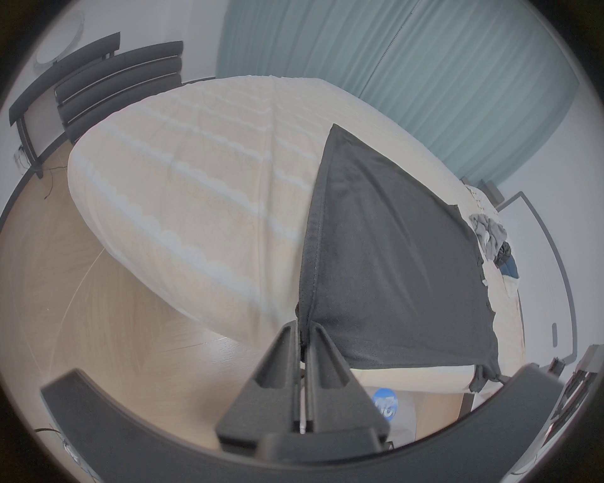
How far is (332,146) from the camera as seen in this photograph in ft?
0.914

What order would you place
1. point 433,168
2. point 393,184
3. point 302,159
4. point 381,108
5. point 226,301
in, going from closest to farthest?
point 226,301
point 302,159
point 393,184
point 433,168
point 381,108

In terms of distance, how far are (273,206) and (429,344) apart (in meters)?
0.260

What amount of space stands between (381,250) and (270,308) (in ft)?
0.465

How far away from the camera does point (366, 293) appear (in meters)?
0.152

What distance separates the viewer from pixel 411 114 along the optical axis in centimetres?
100.7

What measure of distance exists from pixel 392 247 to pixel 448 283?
0.548ft

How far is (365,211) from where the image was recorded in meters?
0.208

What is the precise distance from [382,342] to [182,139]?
1.149ft

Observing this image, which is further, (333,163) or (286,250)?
(333,163)

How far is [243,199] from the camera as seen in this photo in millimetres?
168

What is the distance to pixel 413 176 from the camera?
415mm

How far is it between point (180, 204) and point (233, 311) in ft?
0.384

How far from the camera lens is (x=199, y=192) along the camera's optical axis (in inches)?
6.04

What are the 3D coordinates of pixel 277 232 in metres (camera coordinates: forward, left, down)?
(0.164, 0.024, -0.009)

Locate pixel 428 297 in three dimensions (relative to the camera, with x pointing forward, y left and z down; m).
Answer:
(0.191, -0.183, 0.080)

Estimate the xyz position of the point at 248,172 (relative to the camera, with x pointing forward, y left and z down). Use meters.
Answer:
(0.188, 0.065, -0.085)

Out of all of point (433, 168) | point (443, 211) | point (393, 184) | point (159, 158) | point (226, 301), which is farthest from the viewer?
point (433, 168)

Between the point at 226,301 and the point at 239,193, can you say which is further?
the point at 239,193

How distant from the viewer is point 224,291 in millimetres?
129

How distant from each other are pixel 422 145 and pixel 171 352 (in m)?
1.737

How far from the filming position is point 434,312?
0.183 meters

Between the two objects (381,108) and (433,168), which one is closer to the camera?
(433,168)
